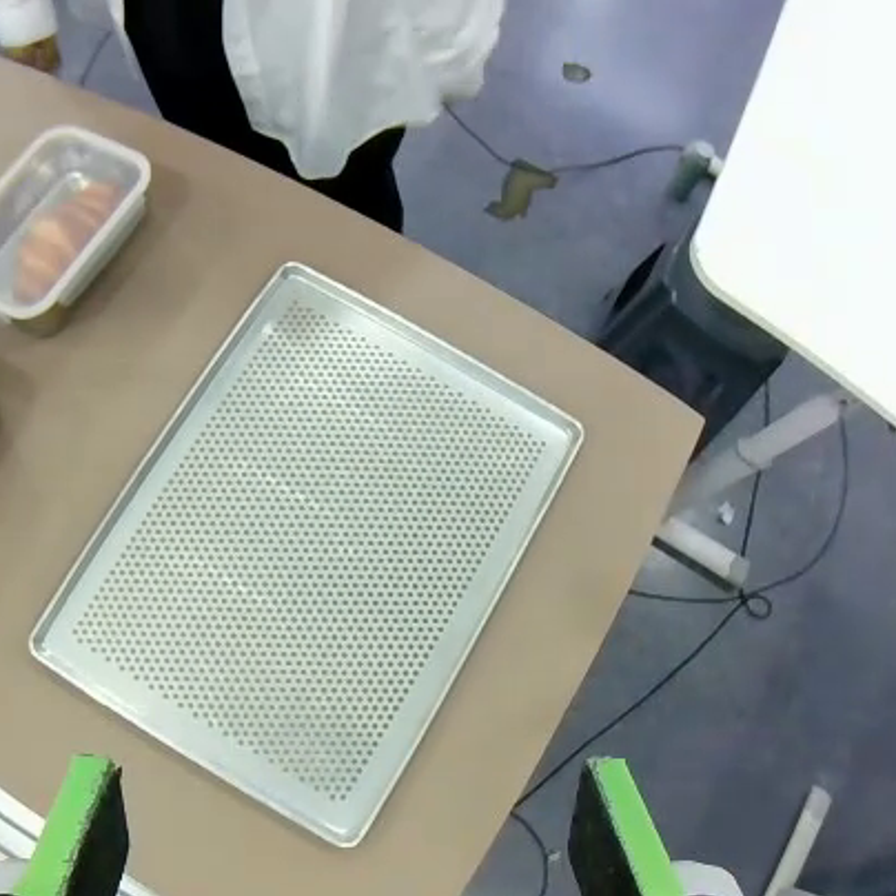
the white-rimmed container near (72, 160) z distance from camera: 68 centimeters.
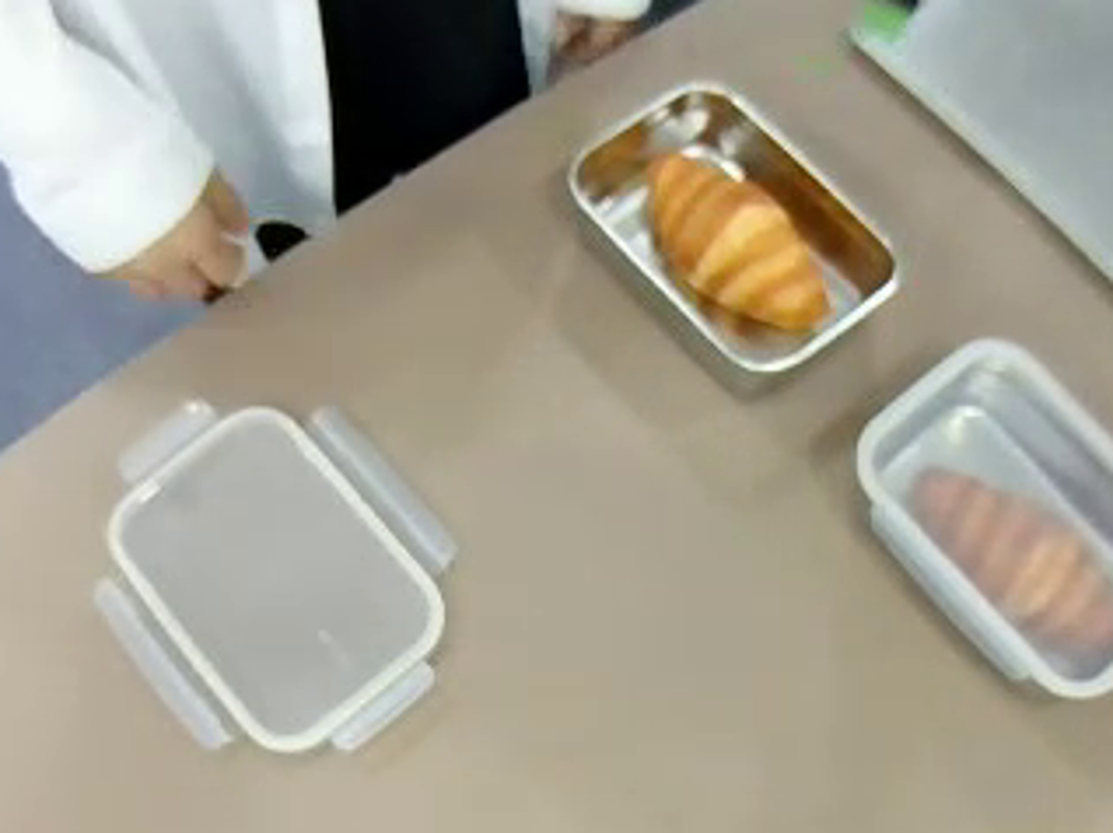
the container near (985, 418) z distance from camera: 72 centimeters.
